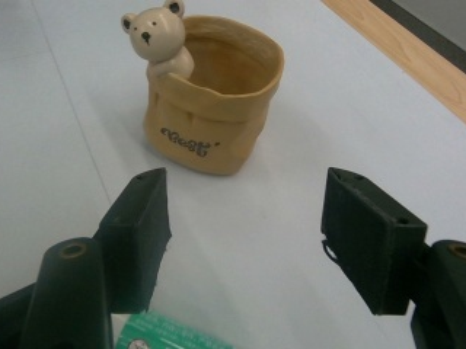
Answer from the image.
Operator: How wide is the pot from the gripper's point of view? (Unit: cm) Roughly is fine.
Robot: Roughly 6 cm
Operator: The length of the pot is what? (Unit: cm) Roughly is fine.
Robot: Roughly 10 cm
